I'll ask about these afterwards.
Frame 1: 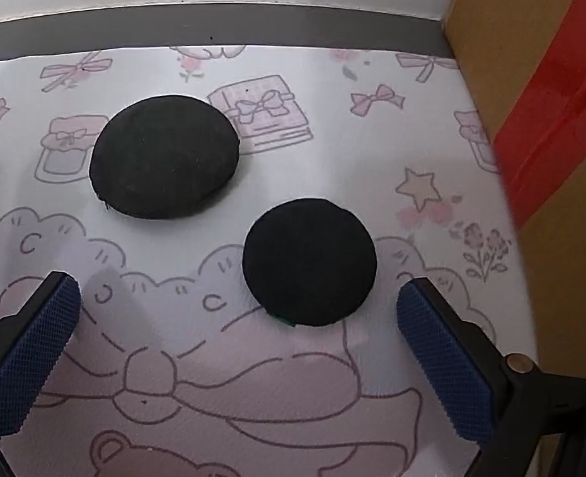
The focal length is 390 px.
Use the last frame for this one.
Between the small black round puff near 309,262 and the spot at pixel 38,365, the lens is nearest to the spot at pixel 38,365.
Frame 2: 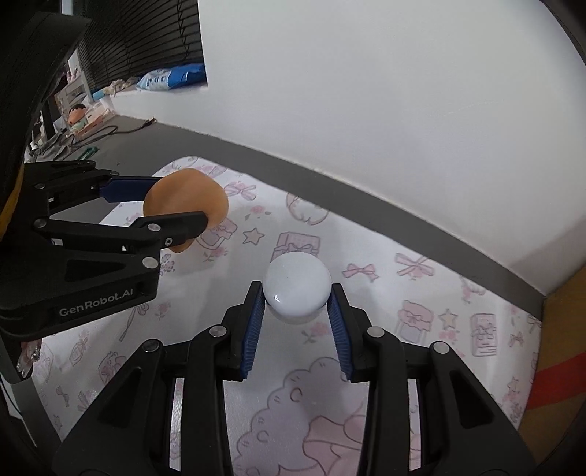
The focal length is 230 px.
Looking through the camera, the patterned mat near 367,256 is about 7.3 inches away.
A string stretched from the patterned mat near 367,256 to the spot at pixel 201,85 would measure 12.2 inches.
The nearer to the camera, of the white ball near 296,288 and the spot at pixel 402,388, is the spot at pixel 402,388.
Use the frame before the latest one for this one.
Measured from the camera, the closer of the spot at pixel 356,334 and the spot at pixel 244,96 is the spot at pixel 356,334.
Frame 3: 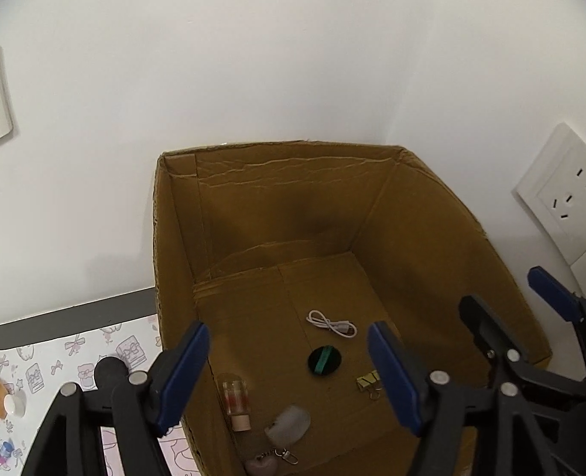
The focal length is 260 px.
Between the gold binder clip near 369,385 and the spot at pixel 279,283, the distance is 7.4 inches.
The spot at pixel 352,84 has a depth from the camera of 9.0 inches.
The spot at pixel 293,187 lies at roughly 11.4 inches from the camera.
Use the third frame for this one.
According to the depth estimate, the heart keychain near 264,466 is 7.8 inches from the camera.
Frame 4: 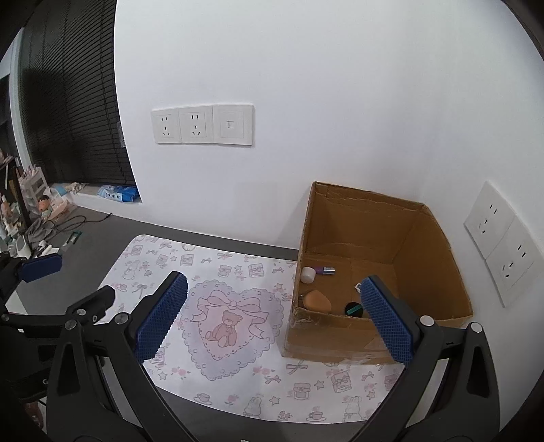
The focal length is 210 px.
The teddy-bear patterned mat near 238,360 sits 13.0 inches from the camera.
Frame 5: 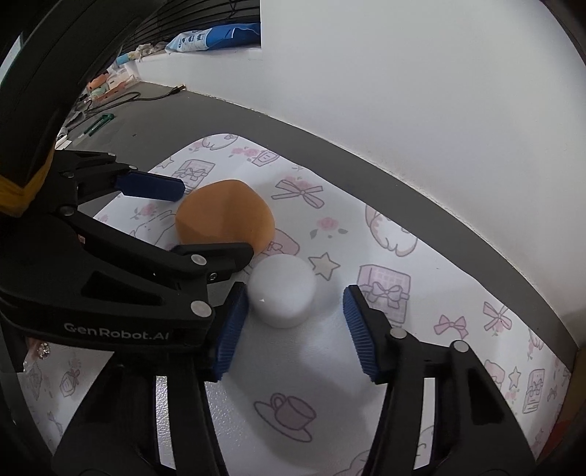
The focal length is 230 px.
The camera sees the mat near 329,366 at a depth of 4.1 inches.
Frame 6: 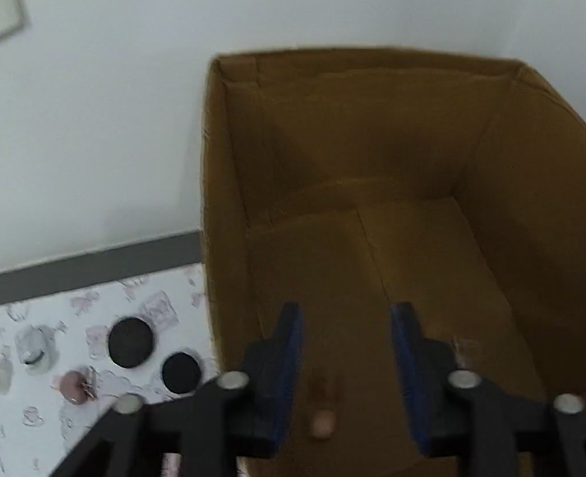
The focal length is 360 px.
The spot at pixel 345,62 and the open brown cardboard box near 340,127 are 2.7 inches apart.
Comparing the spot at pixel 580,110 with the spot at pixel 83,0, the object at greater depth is the spot at pixel 580,110.
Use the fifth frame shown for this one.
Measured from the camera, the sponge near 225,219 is 5.3 inches away.
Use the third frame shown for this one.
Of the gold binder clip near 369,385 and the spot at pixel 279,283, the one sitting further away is the spot at pixel 279,283.
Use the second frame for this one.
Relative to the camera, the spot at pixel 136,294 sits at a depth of 2.5 inches.
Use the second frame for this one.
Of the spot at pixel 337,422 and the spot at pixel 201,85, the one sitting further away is the spot at pixel 201,85.
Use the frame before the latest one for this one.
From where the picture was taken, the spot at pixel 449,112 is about 4.5 inches away.
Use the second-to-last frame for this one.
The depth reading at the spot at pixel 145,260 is 2.6 inches.
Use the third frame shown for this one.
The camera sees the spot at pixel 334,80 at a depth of 8.6 inches.
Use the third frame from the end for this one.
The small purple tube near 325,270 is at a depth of 19.0 inches.
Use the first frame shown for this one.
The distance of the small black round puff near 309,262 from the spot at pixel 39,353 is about 3.2 inches.
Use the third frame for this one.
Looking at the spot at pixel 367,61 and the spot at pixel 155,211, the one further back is the spot at pixel 367,61.
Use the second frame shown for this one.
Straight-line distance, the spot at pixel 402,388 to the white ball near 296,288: 2.5 inches.
